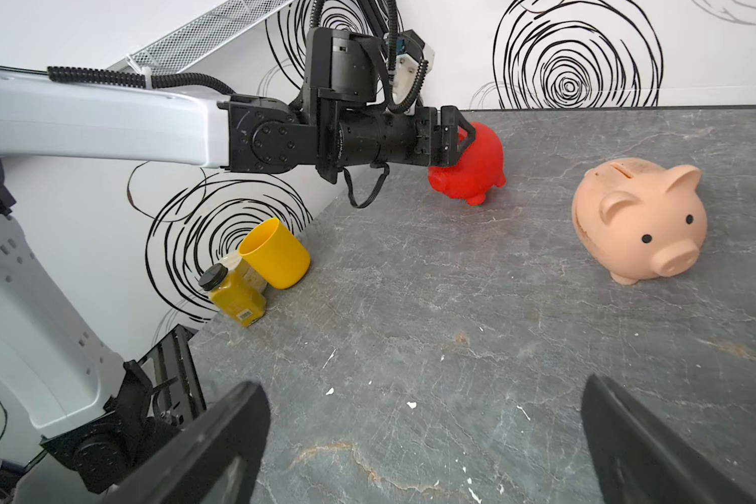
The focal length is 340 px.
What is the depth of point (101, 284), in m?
0.590
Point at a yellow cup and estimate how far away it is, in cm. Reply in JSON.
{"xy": [276, 255], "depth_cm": 56.4}
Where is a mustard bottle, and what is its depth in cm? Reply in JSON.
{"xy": [235, 294], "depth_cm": 54.0}
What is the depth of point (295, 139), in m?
0.313
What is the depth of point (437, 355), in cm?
38.4
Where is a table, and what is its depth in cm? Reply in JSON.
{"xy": [455, 305], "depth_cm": 42.1}
